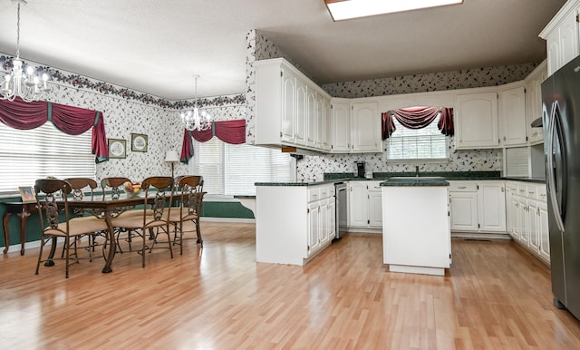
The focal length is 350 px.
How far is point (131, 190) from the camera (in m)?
4.30
